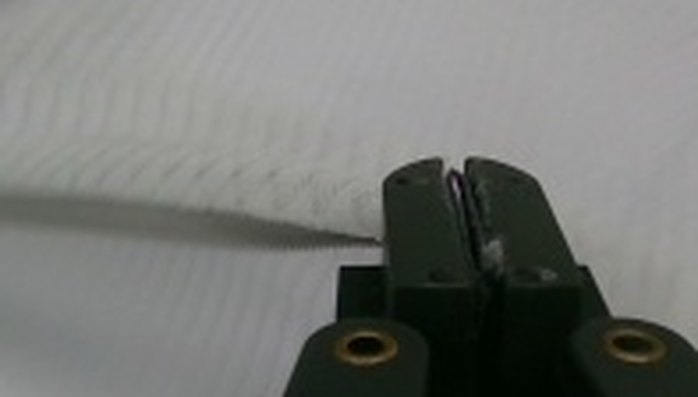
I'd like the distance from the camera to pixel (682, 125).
185 mm

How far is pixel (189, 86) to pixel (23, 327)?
79 mm

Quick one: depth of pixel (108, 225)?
188 mm

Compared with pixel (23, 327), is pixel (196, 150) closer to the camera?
nope

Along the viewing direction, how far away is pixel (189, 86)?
217 mm

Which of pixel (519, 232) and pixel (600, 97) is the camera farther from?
pixel (600, 97)

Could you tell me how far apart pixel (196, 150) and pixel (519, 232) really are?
127 mm

